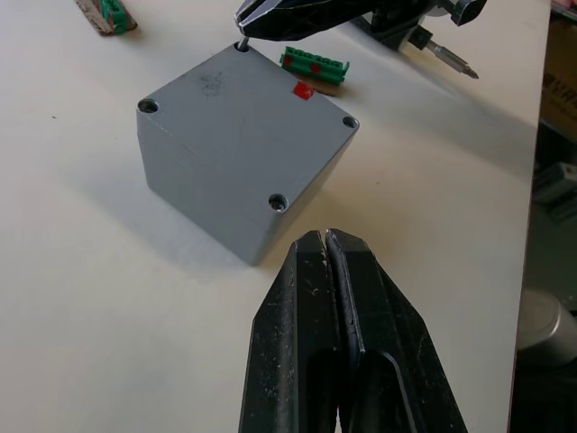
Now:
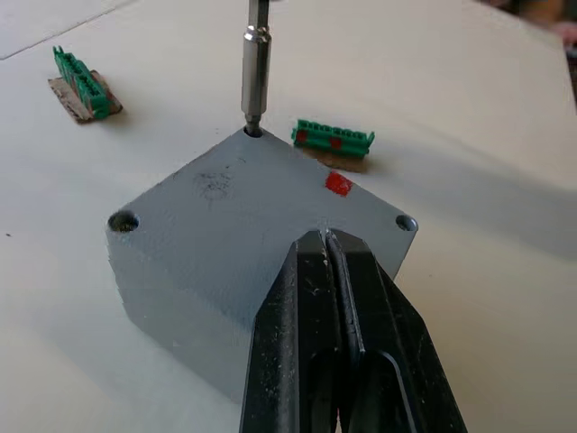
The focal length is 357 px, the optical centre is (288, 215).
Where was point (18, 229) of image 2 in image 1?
[61, 113]
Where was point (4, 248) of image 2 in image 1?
[52, 126]
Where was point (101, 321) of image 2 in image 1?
[126, 181]
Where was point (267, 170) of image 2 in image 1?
[250, 74]
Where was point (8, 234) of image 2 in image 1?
[53, 116]
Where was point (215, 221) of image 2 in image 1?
[211, 101]
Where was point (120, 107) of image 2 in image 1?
[135, 25]
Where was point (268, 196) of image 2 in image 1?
[248, 89]
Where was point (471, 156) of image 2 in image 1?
[435, 92]
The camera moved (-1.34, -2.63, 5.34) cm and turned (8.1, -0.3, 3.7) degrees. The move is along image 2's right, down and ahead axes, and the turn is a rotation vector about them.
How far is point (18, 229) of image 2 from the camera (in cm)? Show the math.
In image 1: (61, 113)
Lens distortion: small
Without the rotation = (61, 113) rotated by (-8.1, 0.3, -3.7) degrees = (65, 180)
Disparity in y = 180 - 229 = -49 px
Pixels from centre = 180 - 215 = -35 px
Depth = (focal length * move down - pixels from centre * move ahead) / disparity = (357 * (-2.63) - (-35) * 5.34) / (-49) = (-938.91 - (-186.9)) / (-49) = -752.01 / (-49) = 15.3 cm
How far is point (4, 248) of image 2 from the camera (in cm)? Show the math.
In image 1: (52, 126)
Lens distortion: too large to triangulate
Estimated depth ≈ 14.2 cm
